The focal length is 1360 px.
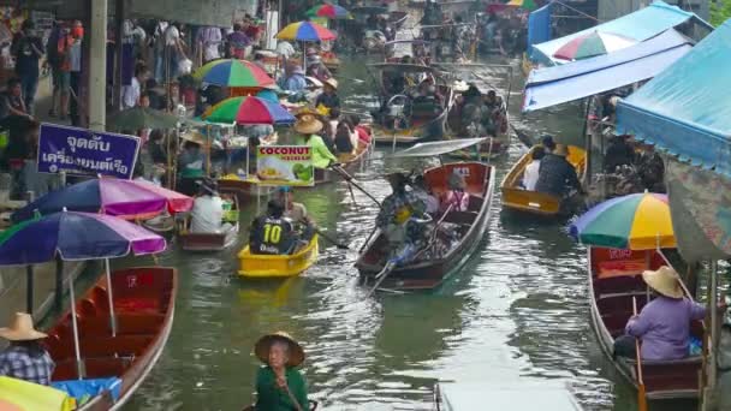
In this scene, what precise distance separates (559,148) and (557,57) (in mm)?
4172

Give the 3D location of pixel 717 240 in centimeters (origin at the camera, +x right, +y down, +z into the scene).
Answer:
(255, 26, 989)

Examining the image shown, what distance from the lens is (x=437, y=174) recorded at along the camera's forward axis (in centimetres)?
2269

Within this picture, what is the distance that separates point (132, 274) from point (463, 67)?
21190mm

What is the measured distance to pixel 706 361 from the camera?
11.0 meters

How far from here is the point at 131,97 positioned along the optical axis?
940 inches

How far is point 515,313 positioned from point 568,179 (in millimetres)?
5116

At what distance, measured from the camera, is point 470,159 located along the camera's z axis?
88.5 feet

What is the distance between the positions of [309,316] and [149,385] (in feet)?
10.5

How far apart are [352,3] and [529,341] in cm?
3798

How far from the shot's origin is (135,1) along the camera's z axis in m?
22.9

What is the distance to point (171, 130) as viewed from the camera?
21.4 meters

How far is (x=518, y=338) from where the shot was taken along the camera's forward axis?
16281 mm

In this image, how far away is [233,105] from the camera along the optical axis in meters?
21.3

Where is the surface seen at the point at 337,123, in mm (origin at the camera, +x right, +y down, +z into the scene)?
(-545, -1590, 26297)

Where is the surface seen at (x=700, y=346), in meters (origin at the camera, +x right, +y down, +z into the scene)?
(3.30, 1.39, 13.44)

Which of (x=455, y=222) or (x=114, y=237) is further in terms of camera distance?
(x=455, y=222)

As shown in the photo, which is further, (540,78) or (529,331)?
(540,78)

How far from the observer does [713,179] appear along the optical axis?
397 inches

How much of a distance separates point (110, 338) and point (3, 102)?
7.53m

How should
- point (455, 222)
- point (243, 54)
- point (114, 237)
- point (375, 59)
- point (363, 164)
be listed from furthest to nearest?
point (375, 59) → point (243, 54) → point (363, 164) → point (455, 222) → point (114, 237)

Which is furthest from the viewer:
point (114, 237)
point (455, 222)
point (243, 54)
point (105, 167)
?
point (243, 54)
